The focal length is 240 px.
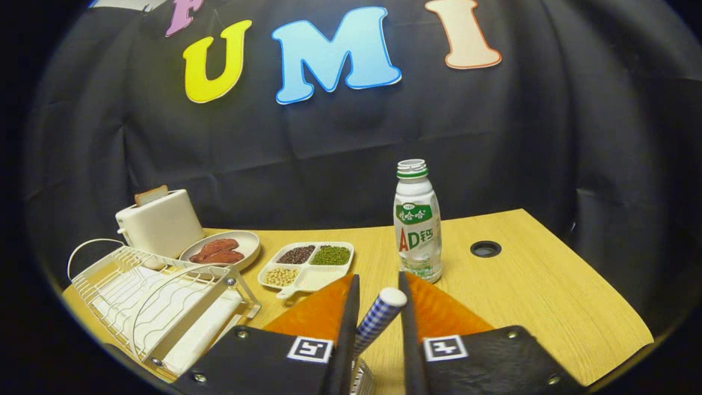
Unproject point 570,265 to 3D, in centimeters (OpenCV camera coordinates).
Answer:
(32.2, 13.0, 24.5)

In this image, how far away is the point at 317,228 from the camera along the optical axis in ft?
2.341

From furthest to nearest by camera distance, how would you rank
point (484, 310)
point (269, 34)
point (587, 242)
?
point (269, 34) > point (587, 242) > point (484, 310)

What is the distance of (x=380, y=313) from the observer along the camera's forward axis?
4.14 inches

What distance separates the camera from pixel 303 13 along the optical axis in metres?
0.527

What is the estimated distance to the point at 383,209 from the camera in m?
0.662

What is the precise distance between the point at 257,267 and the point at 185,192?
0.321 meters

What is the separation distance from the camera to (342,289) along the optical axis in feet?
0.422

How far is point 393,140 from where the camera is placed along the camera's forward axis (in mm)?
606

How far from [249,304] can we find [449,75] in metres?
0.718

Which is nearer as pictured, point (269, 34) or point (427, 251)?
point (427, 251)

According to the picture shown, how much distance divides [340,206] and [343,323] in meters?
0.589

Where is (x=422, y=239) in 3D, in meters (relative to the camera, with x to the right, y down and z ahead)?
(0.086, 0.061, 0.288)

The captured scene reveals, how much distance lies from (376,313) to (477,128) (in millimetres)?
606

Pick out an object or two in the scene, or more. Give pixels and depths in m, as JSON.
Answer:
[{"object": "spoon", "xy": [377, 321], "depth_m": 0.106}, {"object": "wooden table", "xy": [556, 289], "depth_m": 0.213}]

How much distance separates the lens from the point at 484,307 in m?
0.242

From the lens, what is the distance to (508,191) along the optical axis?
22.89 inches

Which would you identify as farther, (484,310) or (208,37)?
(208,37)
